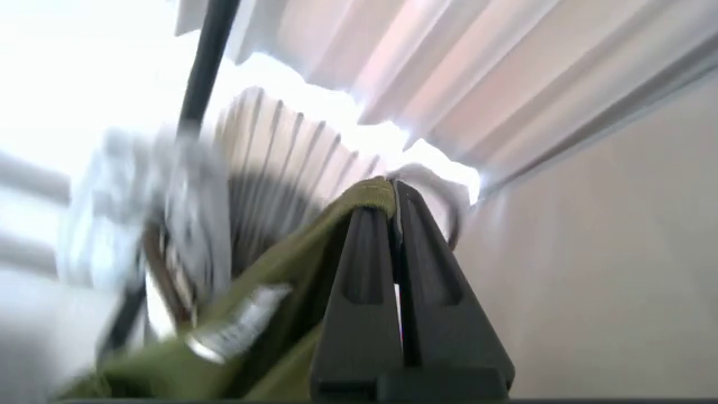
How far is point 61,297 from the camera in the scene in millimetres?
619

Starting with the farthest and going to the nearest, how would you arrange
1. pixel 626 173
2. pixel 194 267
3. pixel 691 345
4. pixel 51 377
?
pixel 626 173
pixel 691 345
pixel 51 377
pixel 194 267

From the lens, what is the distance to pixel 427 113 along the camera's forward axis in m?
1.137

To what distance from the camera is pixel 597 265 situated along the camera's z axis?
0.850 m

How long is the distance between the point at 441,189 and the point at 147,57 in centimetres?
100.3

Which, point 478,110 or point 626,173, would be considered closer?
point 626,173

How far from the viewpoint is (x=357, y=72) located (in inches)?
41.93

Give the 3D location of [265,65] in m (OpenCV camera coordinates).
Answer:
(-0.274, -0.396, 1.059)

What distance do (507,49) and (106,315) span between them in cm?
108.3

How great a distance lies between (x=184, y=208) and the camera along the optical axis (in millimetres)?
310

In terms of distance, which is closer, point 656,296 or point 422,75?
point 656,296

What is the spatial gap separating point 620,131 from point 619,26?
10.30 inches

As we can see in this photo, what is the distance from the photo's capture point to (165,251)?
29.7 centimetres

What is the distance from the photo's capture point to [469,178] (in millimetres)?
1381

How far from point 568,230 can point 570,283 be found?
0.145 m

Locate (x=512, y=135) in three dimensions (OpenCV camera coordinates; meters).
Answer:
(0.504, -0.219, 1.203)

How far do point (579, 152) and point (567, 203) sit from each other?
0.535 feet

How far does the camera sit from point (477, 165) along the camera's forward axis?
1324 mm

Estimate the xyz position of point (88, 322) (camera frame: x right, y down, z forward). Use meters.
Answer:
(-0.468, 0.209, 0.620)

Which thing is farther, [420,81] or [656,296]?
[420,81]

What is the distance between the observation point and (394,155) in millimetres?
1297

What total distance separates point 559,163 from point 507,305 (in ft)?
1.472

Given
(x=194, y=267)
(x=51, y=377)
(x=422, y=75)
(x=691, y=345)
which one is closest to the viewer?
(x=194, y=267)
